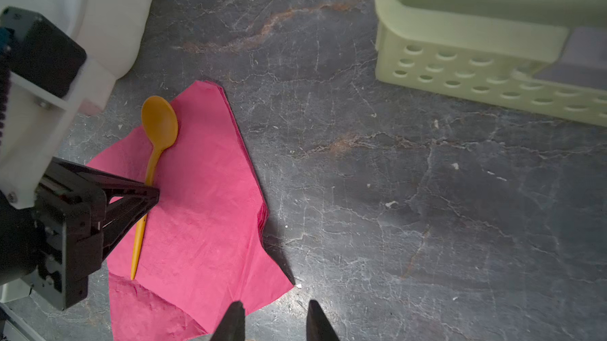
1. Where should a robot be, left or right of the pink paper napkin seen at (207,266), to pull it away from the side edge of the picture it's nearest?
right
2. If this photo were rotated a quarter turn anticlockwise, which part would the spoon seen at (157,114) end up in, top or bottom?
bottom
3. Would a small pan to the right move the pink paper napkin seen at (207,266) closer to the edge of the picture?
yes
